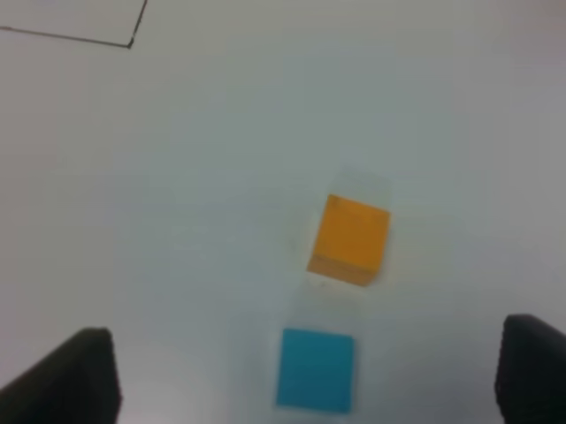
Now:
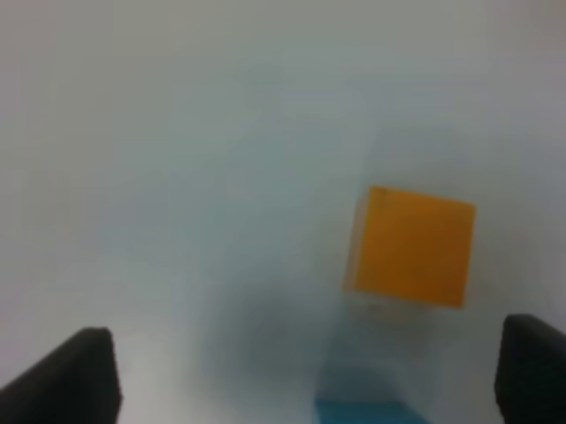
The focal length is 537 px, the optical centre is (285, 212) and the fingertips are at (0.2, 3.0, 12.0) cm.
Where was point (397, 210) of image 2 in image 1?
[343, 209]
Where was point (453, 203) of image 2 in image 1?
[377, 210]
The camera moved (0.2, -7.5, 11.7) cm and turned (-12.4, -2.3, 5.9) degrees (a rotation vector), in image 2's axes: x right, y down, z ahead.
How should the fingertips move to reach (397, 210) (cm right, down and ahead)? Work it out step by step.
Match in image 1: (343, 209)
Lens distortion: small
Without the rotation = (343, 209) rotated by (12.4, 2.3, -5.9) degrees = (360, 83)
Disparity in y = 83 - 210 = -127 px
Pixels from centre = 83 - 212 = -129 px
Depth = (focal length · move down - pixels from centre · move ahead) / disparity = (537 · (-7.5) - (-129) · 11.7) / (-127) = (-4027.5 - (-1509.3)) / (-127) = -2518.2 / (-127) = 19.8 cm
Right of the camera = (x - centre x) · depth / focal length = (397 - 285) · 19.8 / 537 = 4.1 cm
Down from the camera = (y - centre y) · depth / focal length = (210 - 212) · 19.8 / 537 = -0.1 cm
From the fingertips = (right, down, depth) - fingertips = (4.1, -0.1, 19.8) - (0.2, 3.0, 12.0) = (3.9, -3.1, 7.8) cm
Between the fingers? no
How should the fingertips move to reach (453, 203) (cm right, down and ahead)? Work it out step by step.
Match in image 1: (377, 210)
Lens distortion: small
Without the rotation = (377, 210) rotated by (12.4, 2.3, -5.9) degrees = (395, 80)
Disparity in y = 80 - 203 = -123 px
Pixels from centre = 80 - 212 = -132 px
Depth = (focal length · move down - pixels from centre · move ahead) / disparity = (537 · (-7.5) - (-132) · 11.7) / (-123) = (-4027.5 - (-1544.4)) / (-123) = -2483.1 / (-123) = 20.2 cm
Right of the camera = (x - centre x) · depth / focal length = (453 - 285) · 20.2 / 537 = 6.3 cm
Down from the camera = (y - centre y) · depth / focal length = (203 - 212) · 20.2 / 537 = -0.3 cm
From the fingertips = (right, down, depth) - fingertips = (6.3, -0.3, 20.2) - (0.2, 3.0, 12.0) = (6.1, -3.3, 8.2) cm
Between the fingers? no
